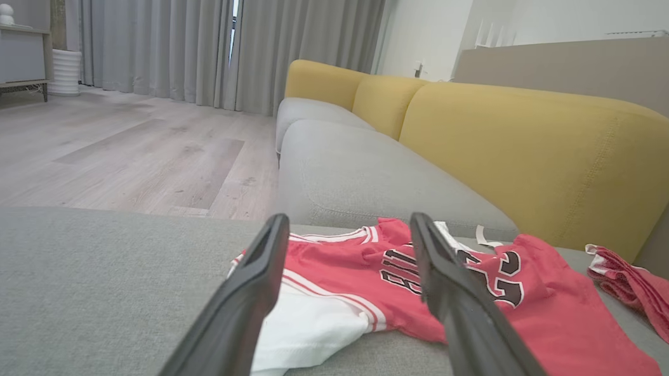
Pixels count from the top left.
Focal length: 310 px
What's the range from the camera to the yellow backrest at pixel (531, 147)? A rough figure will do.
81 cm
the spot at pixel (251, 37) further from lens than the sleeve at pixel (315, 330)
(yes/no)
Yes
nearer the camera? the spot at pixel (360, 111) or the spot at pixel (245, 23)
The spot at pixel (360, 111)
Does the spot at pixel (313, 358) fall at a range of less than 39 cm from the camera? (yes/no)
Yes
